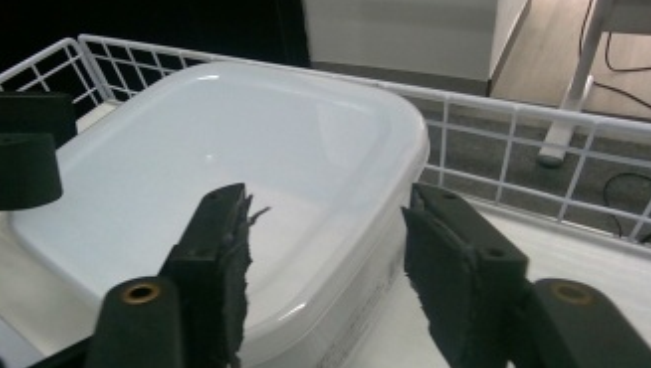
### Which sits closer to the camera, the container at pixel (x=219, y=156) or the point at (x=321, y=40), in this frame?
the container at pixel (x=219, y=156)

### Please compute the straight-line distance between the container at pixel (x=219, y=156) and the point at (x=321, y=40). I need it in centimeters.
182.5cm

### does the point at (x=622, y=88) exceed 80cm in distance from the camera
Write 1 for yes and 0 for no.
1

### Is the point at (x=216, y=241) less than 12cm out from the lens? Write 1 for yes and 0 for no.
1

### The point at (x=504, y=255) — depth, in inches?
2.7in

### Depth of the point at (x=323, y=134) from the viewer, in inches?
6.0in

